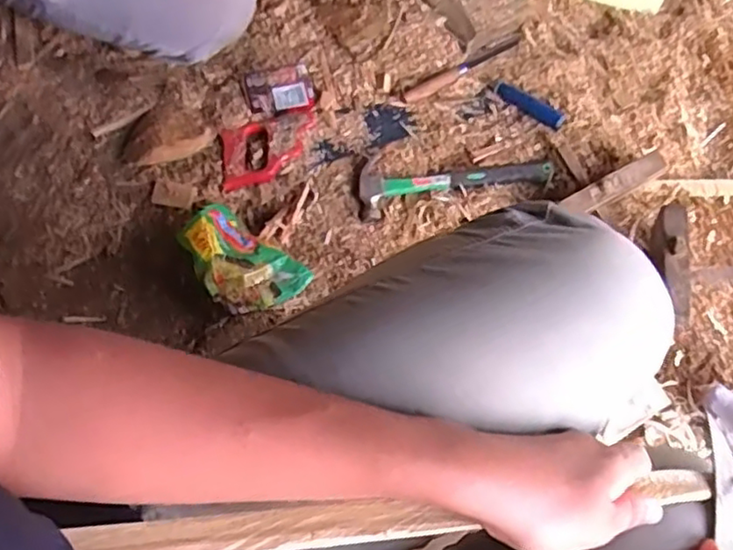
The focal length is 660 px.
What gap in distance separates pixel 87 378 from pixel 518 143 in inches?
28.32

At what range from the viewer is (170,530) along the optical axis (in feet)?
1.095

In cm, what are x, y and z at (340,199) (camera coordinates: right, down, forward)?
(-3.4, -9.9, 87.7)

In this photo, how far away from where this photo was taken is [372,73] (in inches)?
37.06

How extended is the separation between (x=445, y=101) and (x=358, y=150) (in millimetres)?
146

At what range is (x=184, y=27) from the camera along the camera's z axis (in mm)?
812

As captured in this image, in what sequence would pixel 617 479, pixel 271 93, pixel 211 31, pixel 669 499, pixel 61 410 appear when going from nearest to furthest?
1. pixel 61 410
2. pixel 617 479
3. pixel 669 499
4. pixel 211 31
5. pixel 271 93

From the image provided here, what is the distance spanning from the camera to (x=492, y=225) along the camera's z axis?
439 millimetres

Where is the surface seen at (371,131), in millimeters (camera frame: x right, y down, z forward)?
(7, -197, 914)

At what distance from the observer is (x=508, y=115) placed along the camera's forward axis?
3.032 ft

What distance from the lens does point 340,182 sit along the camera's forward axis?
0.884m

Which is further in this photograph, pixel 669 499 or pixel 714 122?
pixel 714 122

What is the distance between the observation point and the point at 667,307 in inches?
16.01

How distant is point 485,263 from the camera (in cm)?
40.4

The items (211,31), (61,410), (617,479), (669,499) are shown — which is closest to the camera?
(61,410)

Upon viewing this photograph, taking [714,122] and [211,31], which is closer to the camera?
[211,31]

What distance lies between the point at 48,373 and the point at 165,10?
0.590 meters

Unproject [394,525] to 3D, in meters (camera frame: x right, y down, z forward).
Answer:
(0.015, 0.138, 0.356)

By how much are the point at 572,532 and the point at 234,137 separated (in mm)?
703

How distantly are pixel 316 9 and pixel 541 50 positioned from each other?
1.115ft

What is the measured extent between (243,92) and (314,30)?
0.154 metres

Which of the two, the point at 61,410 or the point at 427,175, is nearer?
the point at 61,410

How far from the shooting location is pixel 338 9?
0.994 meters
